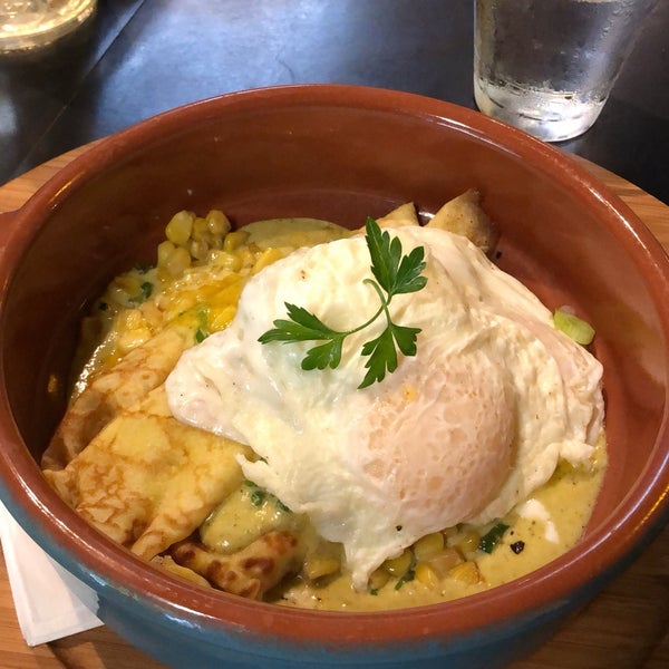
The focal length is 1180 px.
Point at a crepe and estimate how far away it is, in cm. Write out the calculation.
Position in the image: (149, 477)
Endpoints: (58, 493), (250, 455)
Apparent size = √((250 − 58)² + (493 − 455)²) = 196 px
True size ≈ 4.9 cm
Distance from the camera = focal length × true size ÷ apparent size = 1180 × 4.9 ÷ 196 = 29.5 cm
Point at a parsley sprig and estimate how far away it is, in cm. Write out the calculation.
Position in the image: (386, 290)
Endpoints: (303, 368), (424, 252)
Apparent size = √((424 − 303)² + (368 − 252)²) = 168 px
True size ≈ 3.9 cm
Distance from the camera = focal length × true size ÷ apparent size = 1180 × 3.9 ÷ 168 = 27.4 cm
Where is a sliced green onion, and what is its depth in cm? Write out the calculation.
Position in the image: (573, 327)
Endpoints: (554, 312), (592, 339)
Apparent size = √((592 − 554)² + (339 − 312)²) = 47 px
True size ≈ 1.3 cm
Distance from the camera = focal length × true size ÷ apparent size = 1180 × 1.3 ÷ 47 = 32.6 cm
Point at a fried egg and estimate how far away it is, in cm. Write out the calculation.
Position in the image: (407, 417)
Endpoints: (166, 387), (601, 404)
Apparent size = √((601 − 166)² + (404 − 387)²) = 435 px
True size ≈ 10.7 cm
Distance from the camera = focal length × true size ÷ apparent size = 1180 × 10.7 ÷ 435 = 29.0 cm
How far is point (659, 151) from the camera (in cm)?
43.1
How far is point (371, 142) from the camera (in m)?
0.346
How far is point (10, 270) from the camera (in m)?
0.295
